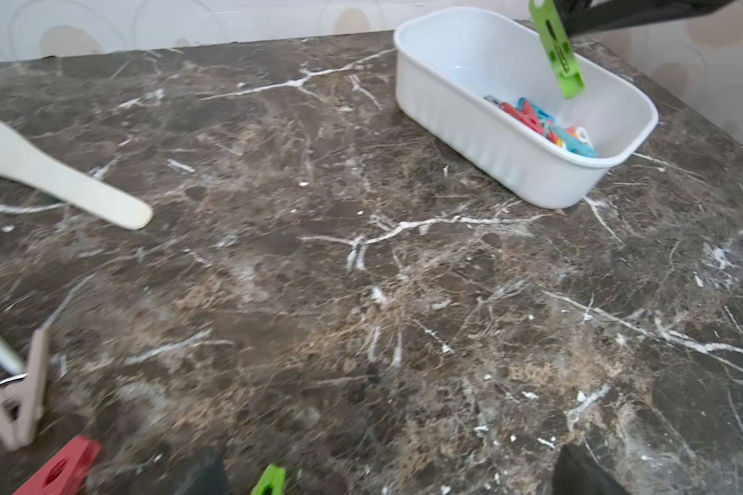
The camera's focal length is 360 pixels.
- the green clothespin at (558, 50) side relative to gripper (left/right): right
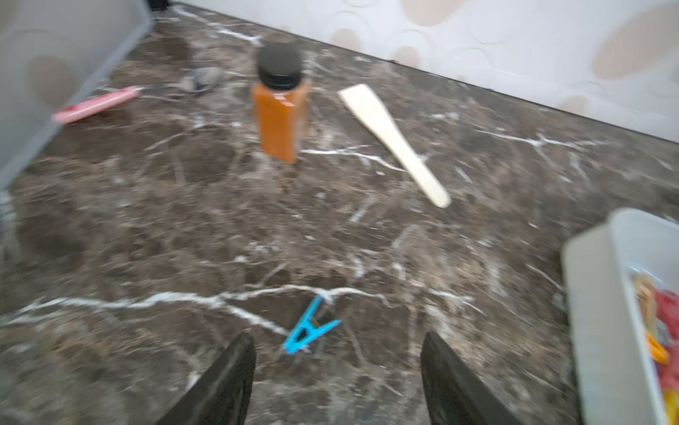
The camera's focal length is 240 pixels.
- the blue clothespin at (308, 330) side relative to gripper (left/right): left
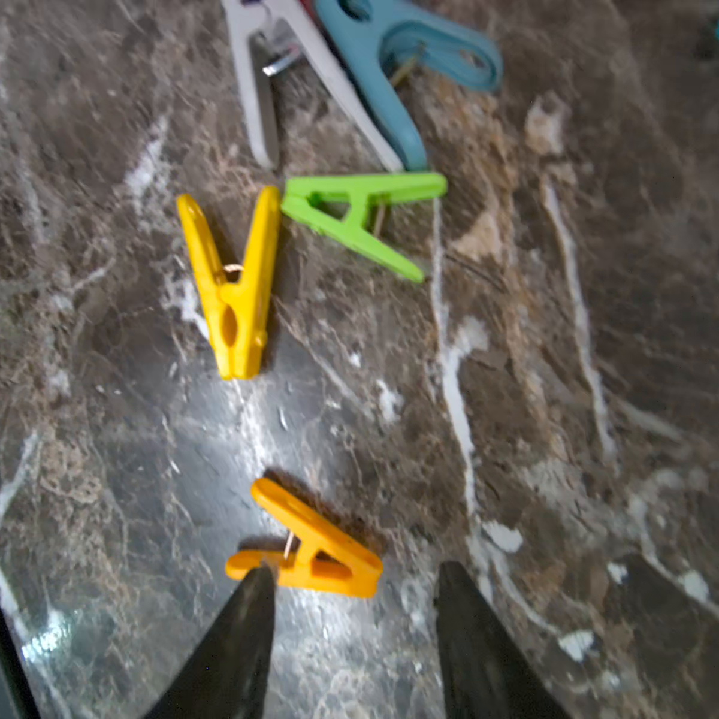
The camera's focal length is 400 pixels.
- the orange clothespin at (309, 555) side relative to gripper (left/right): left
